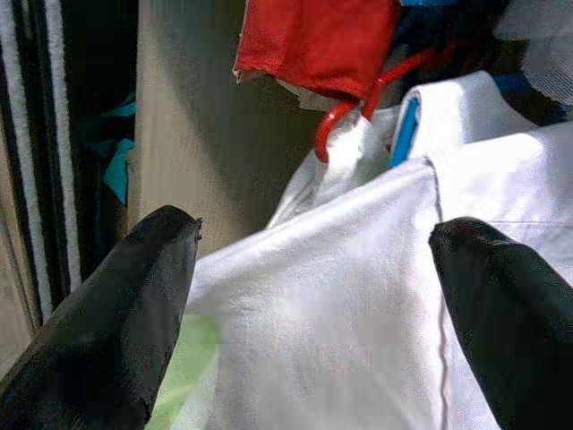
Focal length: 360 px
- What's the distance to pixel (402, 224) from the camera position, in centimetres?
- 13.3 centimetres.
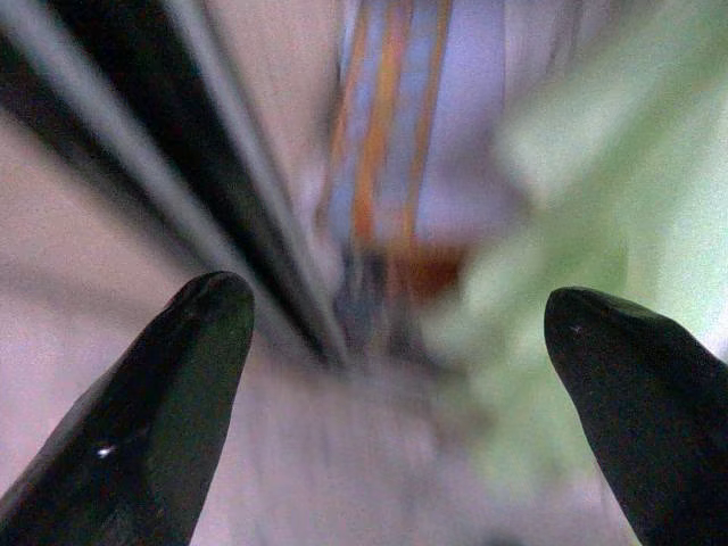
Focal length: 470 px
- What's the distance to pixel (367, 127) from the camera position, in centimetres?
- 43.8 centimetres.
